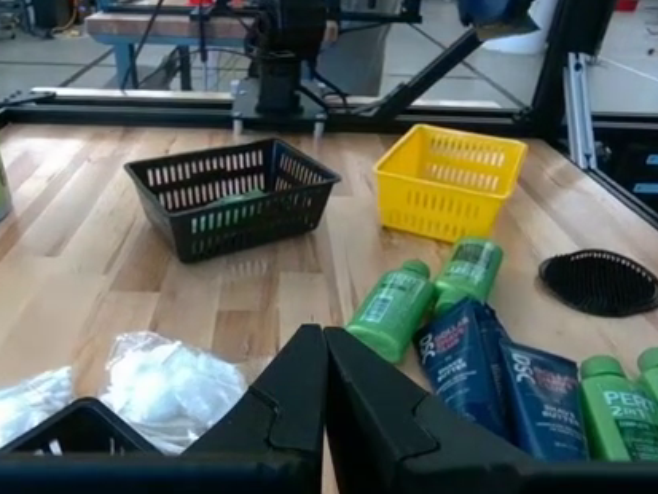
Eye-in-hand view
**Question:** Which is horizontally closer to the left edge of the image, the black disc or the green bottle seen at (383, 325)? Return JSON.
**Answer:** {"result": "the green bottle"}

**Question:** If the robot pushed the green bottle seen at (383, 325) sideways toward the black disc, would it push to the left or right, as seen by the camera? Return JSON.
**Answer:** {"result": "right"}

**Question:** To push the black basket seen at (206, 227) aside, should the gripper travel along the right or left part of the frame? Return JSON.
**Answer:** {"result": "left"}

